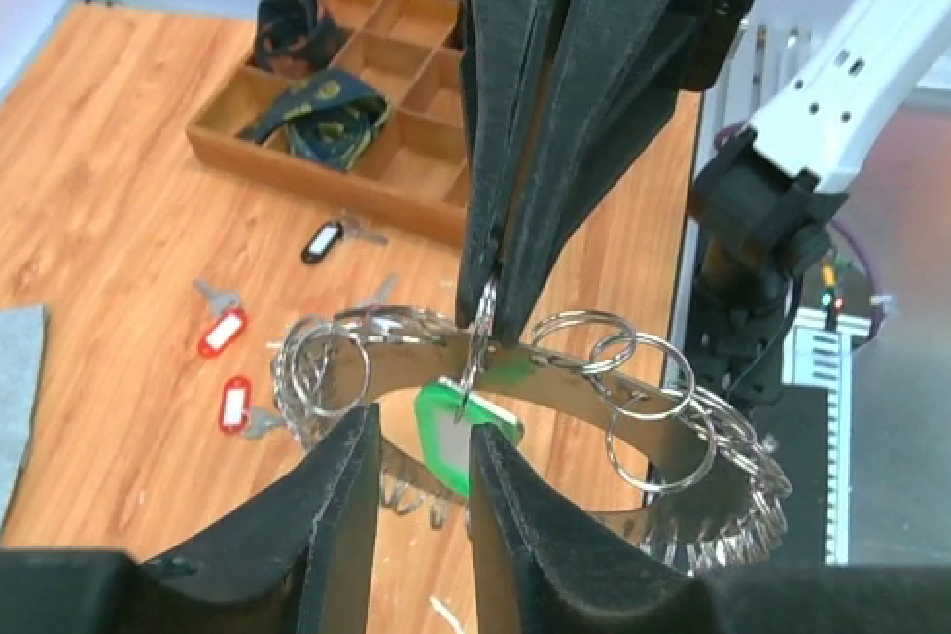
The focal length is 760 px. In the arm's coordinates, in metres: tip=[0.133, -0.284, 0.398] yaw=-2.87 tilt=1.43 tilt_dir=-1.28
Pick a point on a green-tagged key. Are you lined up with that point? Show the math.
Green-tagged key: at (442, 434)
Spot straight below the gripper: (434, 481)
Error right in the image ≈ 0.003 m
Error up in the image ≈ 0.008 m
Image right, in the arm's axes = (cos(yaw), sin(yaw)) = (cos(-2.87), sin(-2.87)) = (-0.963, -0.268)
Image up, in the arm's axes = (-sin(yaw), cos(yaw)) = (0.268, -0.963)
Move = error right · image right + error up · image up = 0.003 · (-0.963, -0.268) + 0.008 · (0.268, -0.963) = (-0.001, -0.009) m
New position = tip + move = (0.133, -0.284) + (-0.001, -0.009) = (0.132, -0.293) m
Length of the move = √((-0.001)² + (-0.009)²) = 0.009 m
Lined up (within 0.02 m)? 0.009 < 0.02, so yes
